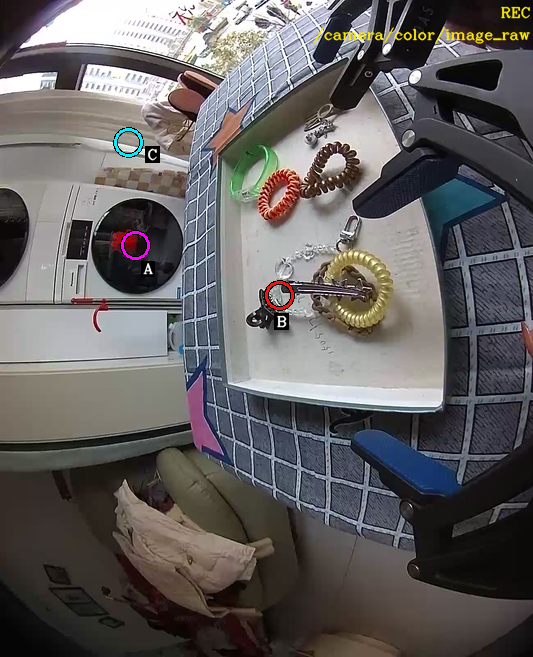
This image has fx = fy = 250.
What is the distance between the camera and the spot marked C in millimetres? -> 856
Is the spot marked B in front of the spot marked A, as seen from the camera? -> Yes.
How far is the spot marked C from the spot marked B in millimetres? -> 1338
